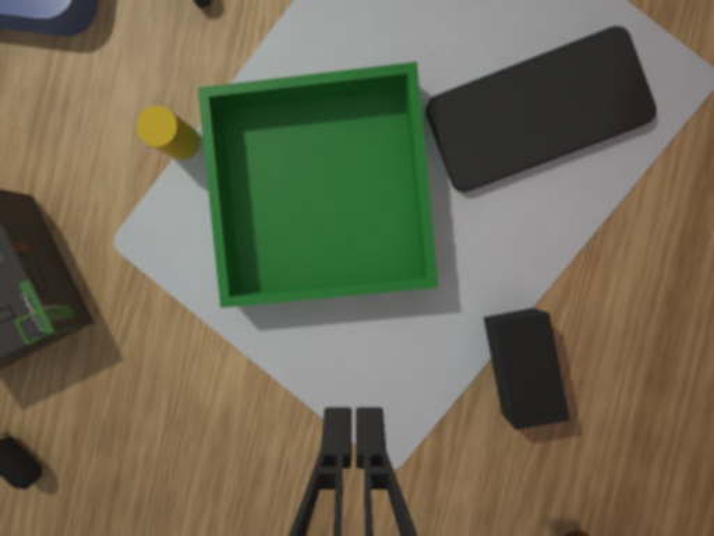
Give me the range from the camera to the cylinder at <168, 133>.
257 millimetres
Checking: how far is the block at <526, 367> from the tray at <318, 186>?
205 millimetres
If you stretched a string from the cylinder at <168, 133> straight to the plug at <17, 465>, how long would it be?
286 millimetres
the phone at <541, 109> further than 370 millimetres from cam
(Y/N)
N
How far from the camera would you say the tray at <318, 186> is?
286 millimetres
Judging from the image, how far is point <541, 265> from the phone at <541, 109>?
118 millimetres
